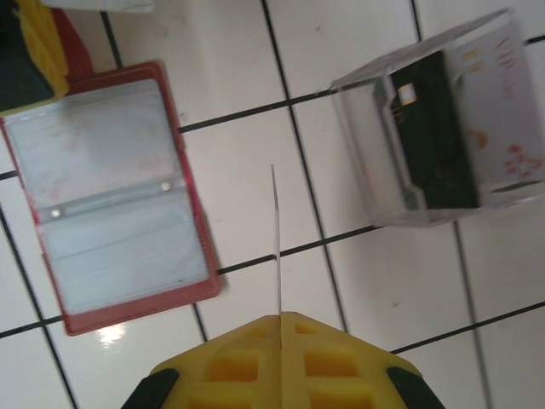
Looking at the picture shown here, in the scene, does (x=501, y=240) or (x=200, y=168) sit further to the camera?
(x=501, y=240)

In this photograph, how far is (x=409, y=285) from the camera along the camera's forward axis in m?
0.251

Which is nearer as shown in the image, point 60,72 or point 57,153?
point 60,72

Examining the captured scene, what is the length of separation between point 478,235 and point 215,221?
19.7 cm

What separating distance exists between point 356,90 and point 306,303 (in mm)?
153

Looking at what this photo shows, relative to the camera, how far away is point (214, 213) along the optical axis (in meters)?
0.230

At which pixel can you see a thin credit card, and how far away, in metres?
[278,239], 0.237 metres

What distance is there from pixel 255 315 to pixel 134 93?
0.169 meters

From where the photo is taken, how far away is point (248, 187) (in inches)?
9.07

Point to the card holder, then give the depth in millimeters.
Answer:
(111,196), 214 millimeters

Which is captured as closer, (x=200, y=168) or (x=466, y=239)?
(x=200, y=168)

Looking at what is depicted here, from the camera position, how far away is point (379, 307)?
0.250 meters

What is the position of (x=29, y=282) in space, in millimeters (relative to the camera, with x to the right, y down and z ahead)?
(-162, 50, 222)

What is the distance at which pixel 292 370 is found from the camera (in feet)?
0.203

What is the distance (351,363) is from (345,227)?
178 millimetres

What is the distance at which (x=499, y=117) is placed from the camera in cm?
19.0

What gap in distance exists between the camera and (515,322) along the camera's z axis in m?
0.264

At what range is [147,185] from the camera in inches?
8.52

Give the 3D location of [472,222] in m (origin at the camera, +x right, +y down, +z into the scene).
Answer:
(0.150, 0.011, 0.251)

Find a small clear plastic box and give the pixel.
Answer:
[443, 119]
